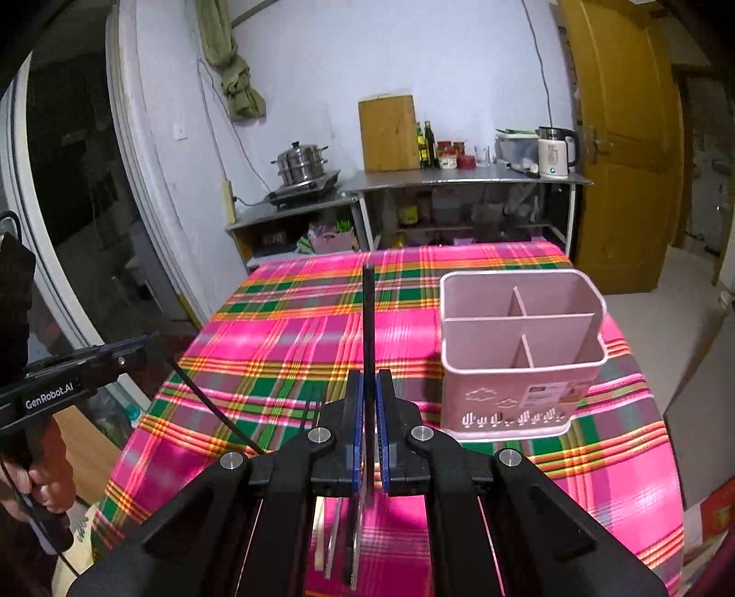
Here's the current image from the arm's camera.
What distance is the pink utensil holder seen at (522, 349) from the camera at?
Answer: Roughly 22.0 cm
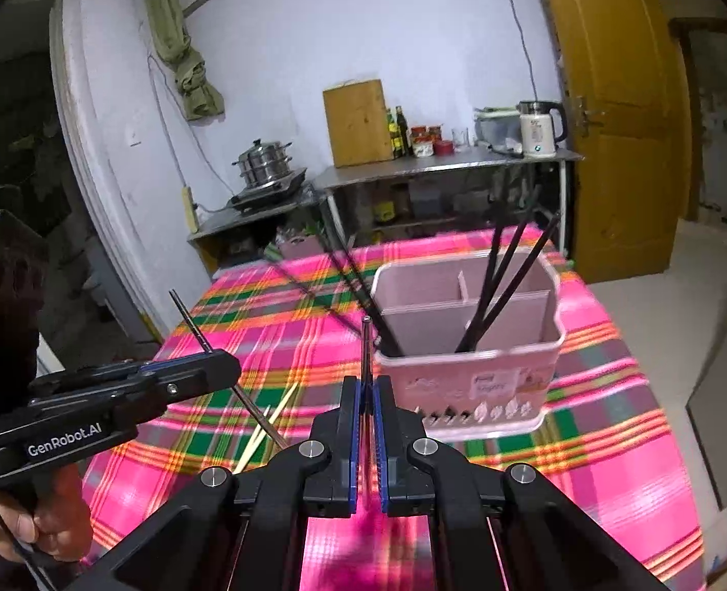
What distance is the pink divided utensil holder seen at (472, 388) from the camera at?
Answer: Roughly 23.1 cm
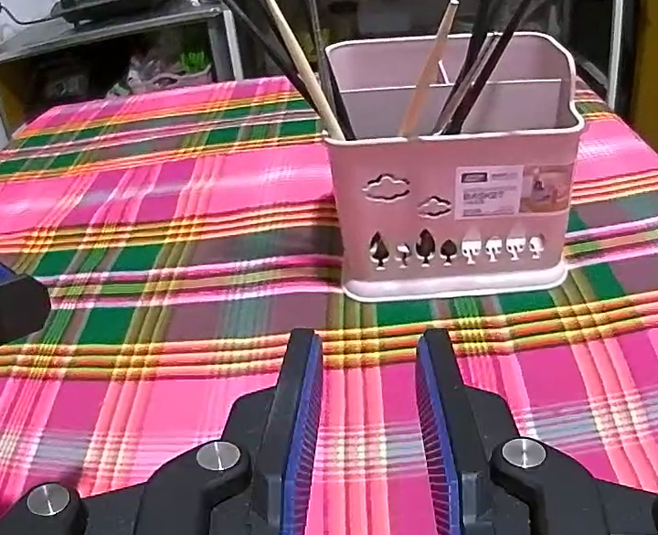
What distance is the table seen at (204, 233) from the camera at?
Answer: Roughly 44.4 cm
